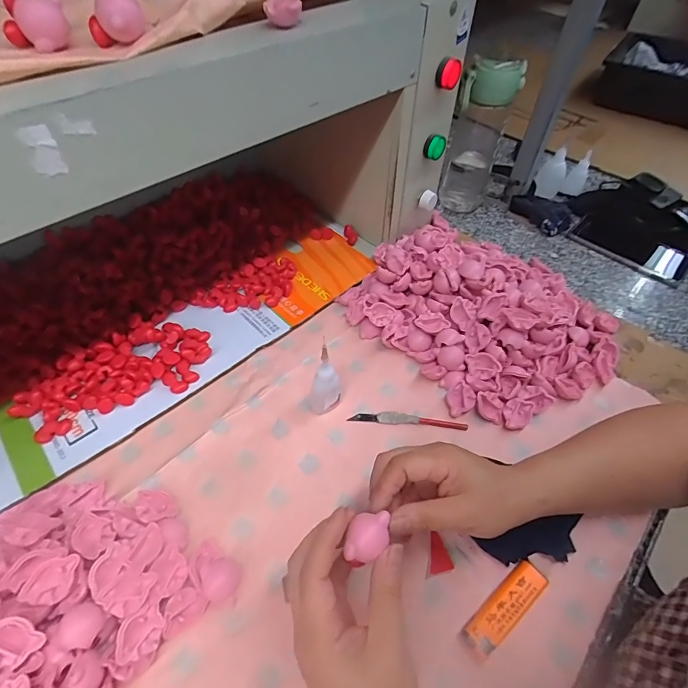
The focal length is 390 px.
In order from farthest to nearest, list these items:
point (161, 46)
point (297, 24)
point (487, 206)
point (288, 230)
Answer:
point (487, 206)
point (288, 230)
point (297, 24)
point (161, 46)

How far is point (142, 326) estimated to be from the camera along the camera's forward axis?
0.432 m

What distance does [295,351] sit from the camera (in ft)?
1.498

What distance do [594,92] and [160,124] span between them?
83.8cm

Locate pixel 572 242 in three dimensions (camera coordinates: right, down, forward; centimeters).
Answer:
(34.4, -15.3, 58.7)

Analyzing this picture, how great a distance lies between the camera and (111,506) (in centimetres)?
33.5

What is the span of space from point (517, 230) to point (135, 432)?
584 millimetres

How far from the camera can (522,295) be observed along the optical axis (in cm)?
42.3

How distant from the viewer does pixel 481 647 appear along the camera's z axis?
28.0 cm

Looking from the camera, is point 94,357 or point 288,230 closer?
point 94,357

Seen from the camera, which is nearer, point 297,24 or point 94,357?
point 297,24

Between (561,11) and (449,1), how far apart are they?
90.6 cm

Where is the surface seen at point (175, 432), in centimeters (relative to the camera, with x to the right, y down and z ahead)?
(-16.7, 8.7, 38.8)

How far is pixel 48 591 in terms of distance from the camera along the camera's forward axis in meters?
0.271

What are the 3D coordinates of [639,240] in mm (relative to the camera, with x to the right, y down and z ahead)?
(431, -151, 571)

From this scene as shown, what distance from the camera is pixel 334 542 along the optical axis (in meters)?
0.240

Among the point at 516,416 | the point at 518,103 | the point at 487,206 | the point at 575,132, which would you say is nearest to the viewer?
the point at 516,416

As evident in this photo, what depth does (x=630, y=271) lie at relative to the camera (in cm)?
54.6

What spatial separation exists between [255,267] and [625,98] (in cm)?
75.6

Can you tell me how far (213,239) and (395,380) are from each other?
310mm

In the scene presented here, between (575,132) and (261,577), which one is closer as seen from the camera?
(261,577)

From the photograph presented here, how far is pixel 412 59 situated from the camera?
0.368m

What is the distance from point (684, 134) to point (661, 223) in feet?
1.010
